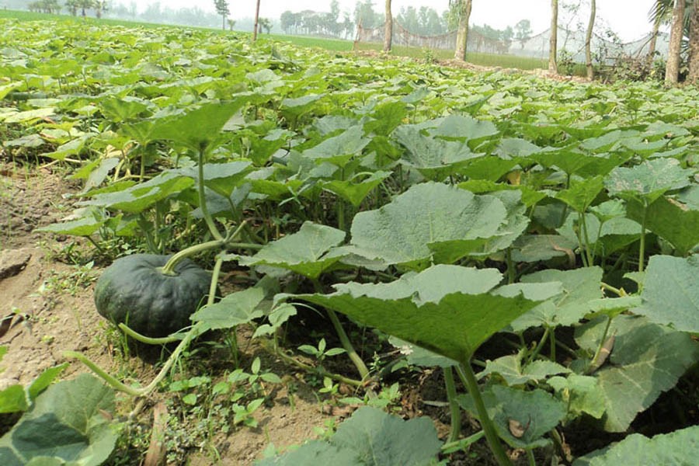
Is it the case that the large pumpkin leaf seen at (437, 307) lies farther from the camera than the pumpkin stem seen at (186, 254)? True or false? False.
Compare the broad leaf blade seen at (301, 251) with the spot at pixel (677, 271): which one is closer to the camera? The spot at pixel (677, 271).
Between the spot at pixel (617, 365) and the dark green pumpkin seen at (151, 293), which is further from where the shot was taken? The dark green pumpkin seen at (151, 293).
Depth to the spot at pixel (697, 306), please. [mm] 1084 mm.
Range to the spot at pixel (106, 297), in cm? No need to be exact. 157 cm.
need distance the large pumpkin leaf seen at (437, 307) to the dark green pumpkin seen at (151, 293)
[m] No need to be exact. 0.80 m.
